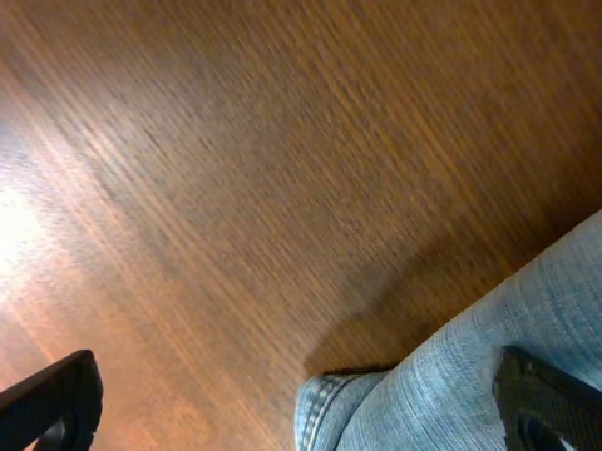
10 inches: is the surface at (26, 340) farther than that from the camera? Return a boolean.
False
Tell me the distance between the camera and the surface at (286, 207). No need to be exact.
5 inches.
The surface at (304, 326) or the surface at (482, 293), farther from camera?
The surface at (304, 326).
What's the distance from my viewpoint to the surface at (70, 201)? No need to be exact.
6 inches.
